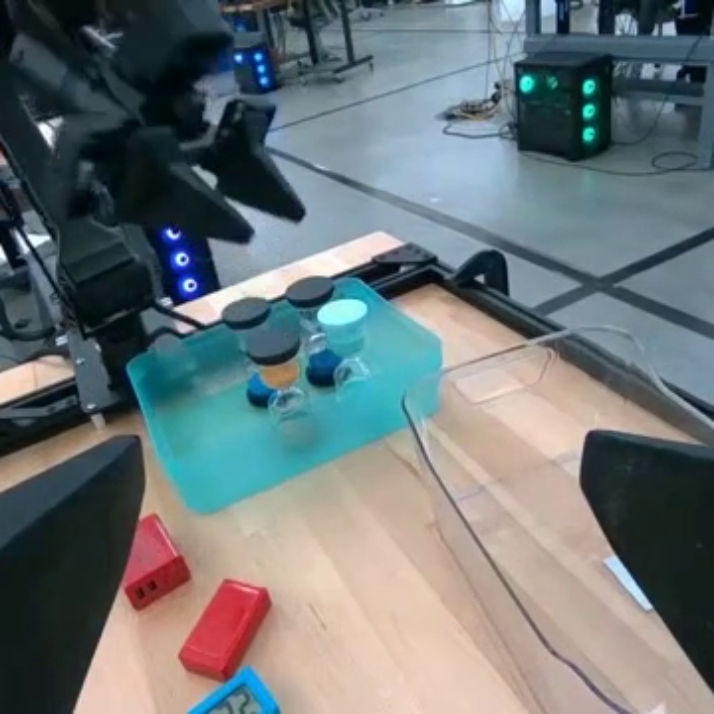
**Would a sideways shift to the camera's right take the gripper toward or away from the red plug block near (157,572)?
1. away from
2. toward**
1.

**Suppose the image were accidentally flipped left-to-right. On which side of centre would the red plug block near (157,572) then be, right or left?
1. right
2. left**
1.

